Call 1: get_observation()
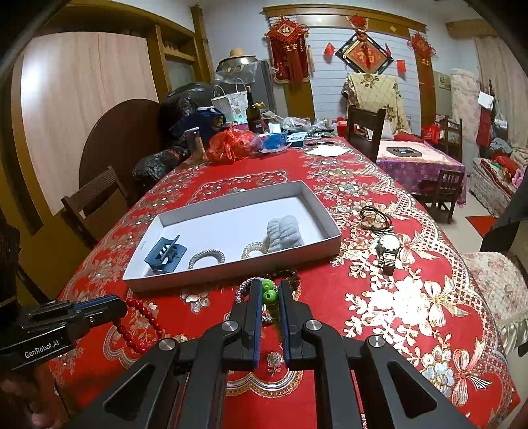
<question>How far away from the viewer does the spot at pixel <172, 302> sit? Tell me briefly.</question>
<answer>Roughly 10.0 inches.</answer>
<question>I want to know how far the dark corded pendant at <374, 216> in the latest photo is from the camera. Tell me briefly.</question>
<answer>I'd say 13.0 inches.</answer>
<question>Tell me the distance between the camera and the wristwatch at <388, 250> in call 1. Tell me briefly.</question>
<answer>9.7 inches.</answer>
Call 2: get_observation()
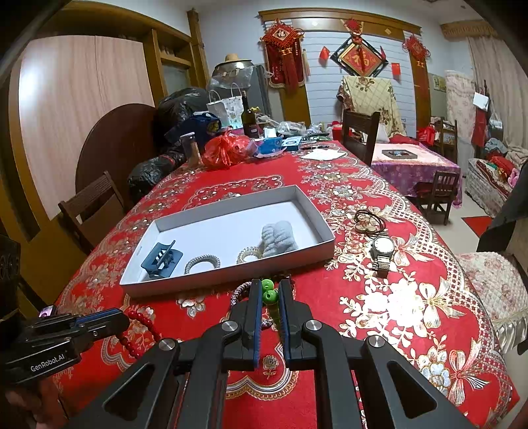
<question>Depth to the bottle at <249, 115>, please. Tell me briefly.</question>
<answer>The camera is 37.1 inches from the bottle at <249, 115>.</answer>
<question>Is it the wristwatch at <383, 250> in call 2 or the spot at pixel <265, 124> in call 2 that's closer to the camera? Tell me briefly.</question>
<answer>Looks like the wristwatch at <383, 250> in call 2.</answer>
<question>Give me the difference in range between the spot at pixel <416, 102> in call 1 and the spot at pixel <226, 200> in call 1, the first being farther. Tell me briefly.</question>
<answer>Approximately 58.1 inches.</answer>
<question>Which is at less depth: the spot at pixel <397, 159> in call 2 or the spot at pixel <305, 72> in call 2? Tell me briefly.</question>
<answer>I'd say the spot at pixel <397, 159> in call 2.</answer>
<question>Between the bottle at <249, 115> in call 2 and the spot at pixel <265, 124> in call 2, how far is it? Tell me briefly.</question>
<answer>Somewhere around 5.1 inches.</answer>
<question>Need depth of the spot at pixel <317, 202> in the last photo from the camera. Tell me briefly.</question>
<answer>About 16.7 inches from the camera.</answer>
